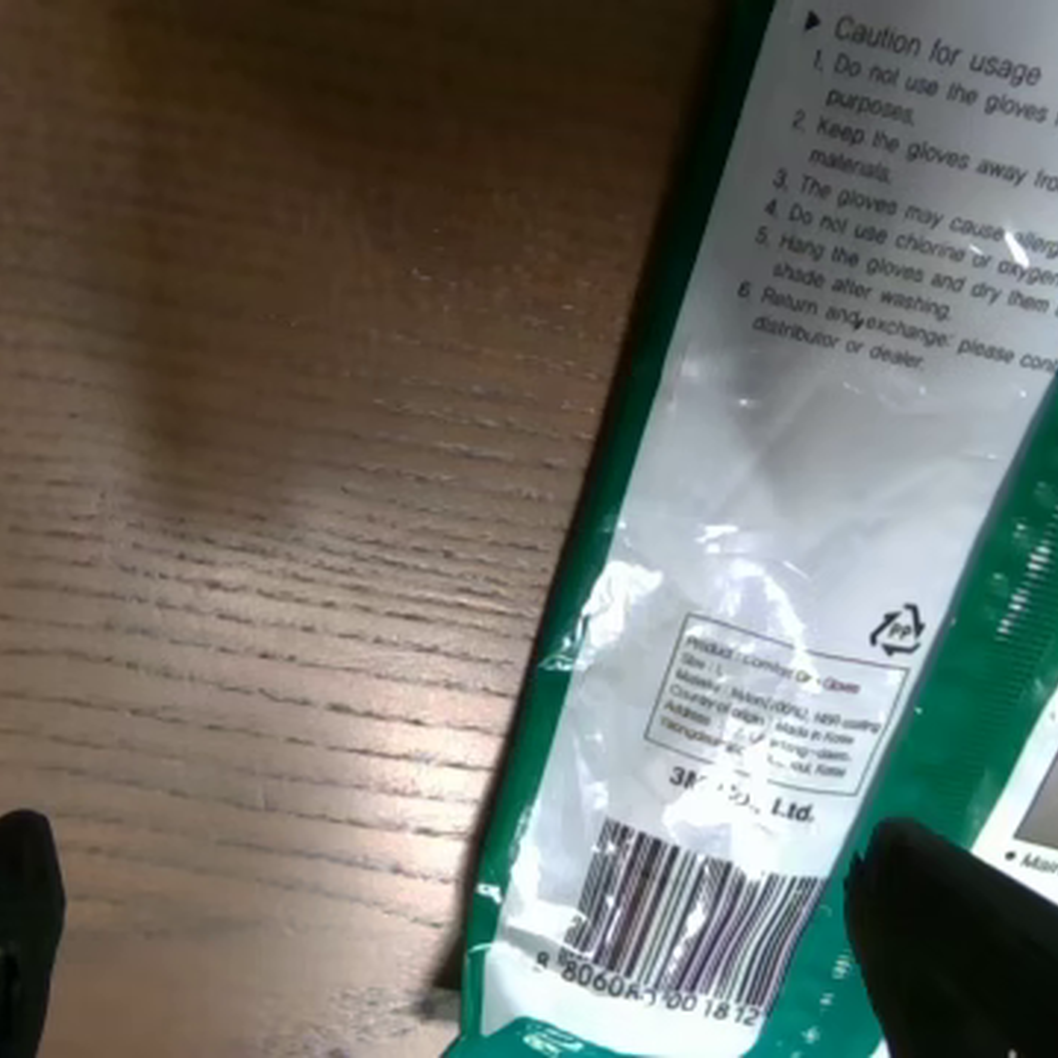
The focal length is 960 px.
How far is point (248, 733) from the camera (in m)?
0.16
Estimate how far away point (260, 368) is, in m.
0.14
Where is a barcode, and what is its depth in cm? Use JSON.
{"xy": [689, 927], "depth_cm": 15.8}
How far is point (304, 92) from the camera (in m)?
0.12
